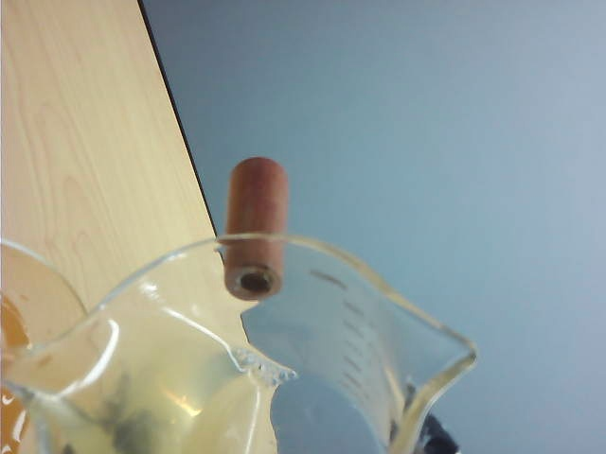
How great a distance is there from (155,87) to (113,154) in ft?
0.47

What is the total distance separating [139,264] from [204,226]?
13.1 centimetres

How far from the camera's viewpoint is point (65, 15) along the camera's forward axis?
42.8 cm

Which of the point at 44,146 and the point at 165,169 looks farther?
the point at 165,169

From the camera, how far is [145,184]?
465mm

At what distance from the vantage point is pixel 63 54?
41.1 centimetres

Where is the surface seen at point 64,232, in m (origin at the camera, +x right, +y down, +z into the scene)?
(-0.201, 0.005, 0.357)

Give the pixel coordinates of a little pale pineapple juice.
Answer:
(190, 402)

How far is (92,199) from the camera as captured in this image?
39.3cm

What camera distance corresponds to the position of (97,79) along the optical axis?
44.3 centimetres

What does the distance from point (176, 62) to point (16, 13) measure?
143.9 centimetres

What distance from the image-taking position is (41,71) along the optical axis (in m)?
0.38

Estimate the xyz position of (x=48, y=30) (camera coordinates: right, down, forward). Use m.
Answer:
(-0.242, -0.182, 0.402)

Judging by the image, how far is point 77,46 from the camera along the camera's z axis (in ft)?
1.41

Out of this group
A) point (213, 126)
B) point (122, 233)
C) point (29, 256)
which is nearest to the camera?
point (29, 256)

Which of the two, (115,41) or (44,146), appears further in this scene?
(115,41)

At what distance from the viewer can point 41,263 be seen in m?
0.33

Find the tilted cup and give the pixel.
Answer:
(341, 323)

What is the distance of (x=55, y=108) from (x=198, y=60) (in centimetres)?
139.5
